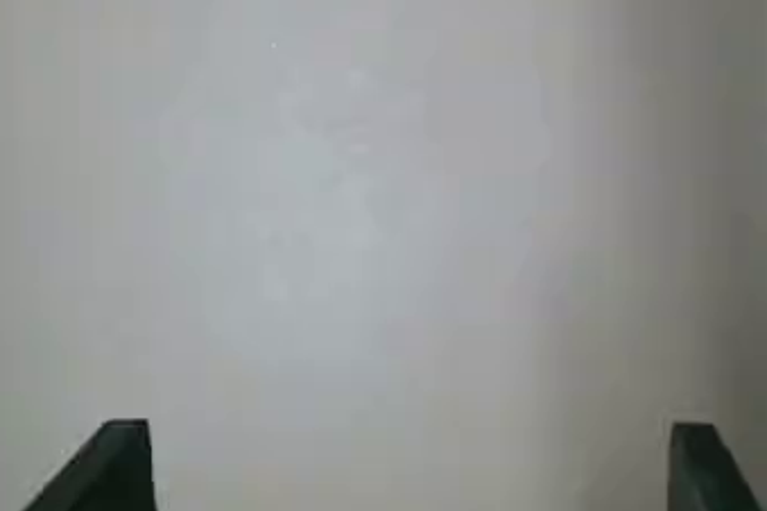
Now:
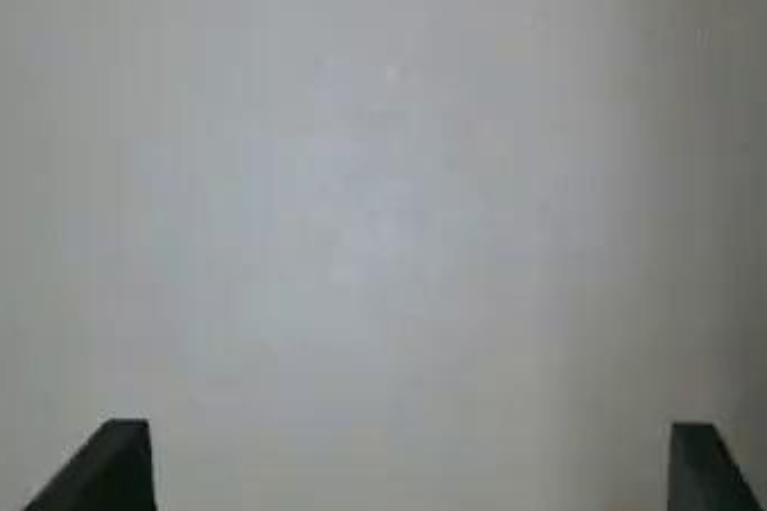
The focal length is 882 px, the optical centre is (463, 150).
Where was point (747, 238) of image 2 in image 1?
[722, 235]
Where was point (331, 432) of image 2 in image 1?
[312, 442]
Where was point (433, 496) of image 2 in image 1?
[417, 502]
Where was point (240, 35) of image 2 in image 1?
[207, 46]
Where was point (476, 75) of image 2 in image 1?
[444, 80]
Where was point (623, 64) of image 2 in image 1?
[591, 65]
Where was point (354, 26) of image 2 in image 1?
[320, 34]
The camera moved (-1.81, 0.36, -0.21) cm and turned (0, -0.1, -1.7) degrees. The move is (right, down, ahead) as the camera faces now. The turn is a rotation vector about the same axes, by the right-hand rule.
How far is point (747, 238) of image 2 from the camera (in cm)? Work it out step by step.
In image 1: (722, 235)
Lens distortion: small
Without the rotation = (722, 235) rotated by (0, 0.1, 1.7) degrees = (721, 243)
Shift in x = 721 − 747 = -26 px
Pixels from centre = 721 − 463 = 258 px
Depth = (focal length × move right − pixels from centre × move ahead) ÷ shift = (882 × (-1.81) − 258 × (-0.21)) ÷ (-26) = (-1596.42 − (-54.18)) ÷ (-26) = -1542.24 ÷ (-26) = 59.3 cm
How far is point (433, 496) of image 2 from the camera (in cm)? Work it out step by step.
In image 1: (417, 502)
Lens distortion: small
Without the rotation = (417, 502) rotated by (0, 0.1, 1.7) degrees = (408, 500)
Shift in x = 408 − 433 = -25 px
Pixels from centre = 408 − 463 = -55 px
Depth = (focal length × move right − pixels from centre × move ahead) ÷ shift = (882 × (-1.81) − (-55) × (-0.21)) ÷ (-25) = (-1596.42 − 11.55) ÷ (-25) = -1607.97 ÷ (-25) = 64.3 cm
